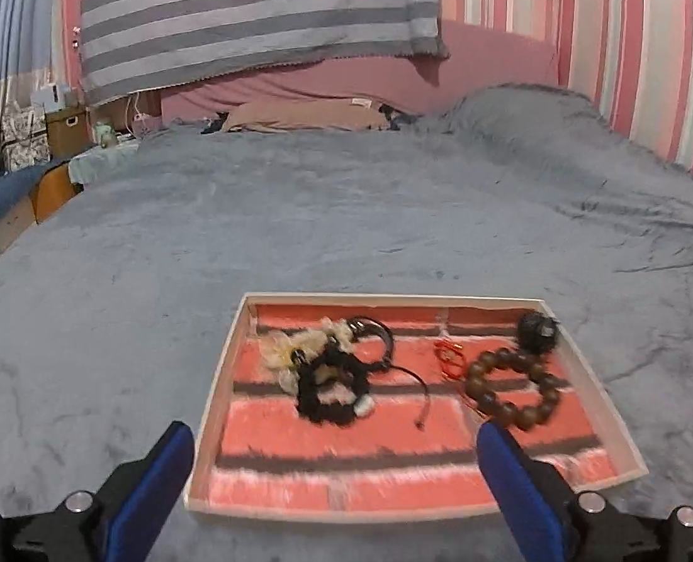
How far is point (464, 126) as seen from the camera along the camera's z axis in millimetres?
1438

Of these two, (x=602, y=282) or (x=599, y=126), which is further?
(x=599, y=126)

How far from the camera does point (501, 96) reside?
1448 mm

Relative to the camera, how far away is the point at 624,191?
0.67 m

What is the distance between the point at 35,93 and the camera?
139.0 centimetres

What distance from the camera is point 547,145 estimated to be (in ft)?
3.18

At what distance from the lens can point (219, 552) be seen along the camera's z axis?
19.2 centimetres

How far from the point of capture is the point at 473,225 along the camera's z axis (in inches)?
25.99

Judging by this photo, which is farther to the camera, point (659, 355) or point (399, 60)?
point (399, 60)

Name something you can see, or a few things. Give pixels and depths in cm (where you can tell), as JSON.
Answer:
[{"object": "black scrunchie", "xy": [333, 391], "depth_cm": 32.3}, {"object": "black hair clip", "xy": [537, 332], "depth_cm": 34.8}, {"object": "brown wooden bead bracelet", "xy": [512, 398]}, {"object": "black cord bracelet", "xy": [379, 330]}, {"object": "small red charm", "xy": [449, 357], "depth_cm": 36.8}]

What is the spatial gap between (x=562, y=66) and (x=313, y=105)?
1.34 m

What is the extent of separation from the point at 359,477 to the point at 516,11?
2250 millimetres

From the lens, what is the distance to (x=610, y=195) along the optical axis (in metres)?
0.70

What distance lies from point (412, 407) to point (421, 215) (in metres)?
0.44

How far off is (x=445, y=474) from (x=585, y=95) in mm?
1894

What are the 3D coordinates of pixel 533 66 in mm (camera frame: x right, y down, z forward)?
(959, -1119, 1607)

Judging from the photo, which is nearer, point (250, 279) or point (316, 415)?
point (316, 415)

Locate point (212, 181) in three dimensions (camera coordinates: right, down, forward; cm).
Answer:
(-30.7, -23.5, 84.3)
